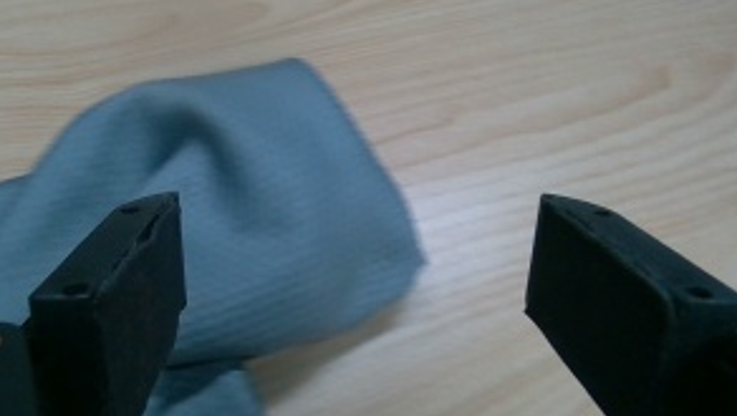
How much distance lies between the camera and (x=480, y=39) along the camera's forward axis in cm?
27.9

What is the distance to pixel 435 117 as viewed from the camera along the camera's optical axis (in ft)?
0.778

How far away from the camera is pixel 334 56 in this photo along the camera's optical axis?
0.246 metres

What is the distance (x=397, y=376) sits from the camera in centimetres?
16.5

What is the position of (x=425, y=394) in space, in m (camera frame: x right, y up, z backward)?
(0.016, -0.055, -0.164)

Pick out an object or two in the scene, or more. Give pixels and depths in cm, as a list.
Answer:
- cloth [253,210]: 14.6 cm

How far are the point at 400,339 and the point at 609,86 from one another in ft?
0.587

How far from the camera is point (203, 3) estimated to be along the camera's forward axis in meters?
0.248

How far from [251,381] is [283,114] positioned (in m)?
0.078

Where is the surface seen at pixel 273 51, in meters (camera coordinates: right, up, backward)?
(-0.042, 0.070, -0.239)

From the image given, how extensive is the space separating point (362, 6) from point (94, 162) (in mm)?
167

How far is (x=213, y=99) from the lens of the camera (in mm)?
155

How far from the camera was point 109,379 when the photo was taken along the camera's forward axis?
0.064 meters

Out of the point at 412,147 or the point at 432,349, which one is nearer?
the point at 432,349

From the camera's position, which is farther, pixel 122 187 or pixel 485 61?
pixel 485 61

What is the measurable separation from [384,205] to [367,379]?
0.169ft

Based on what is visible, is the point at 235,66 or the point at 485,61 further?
the point at 485,61

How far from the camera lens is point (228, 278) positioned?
0.137 metres
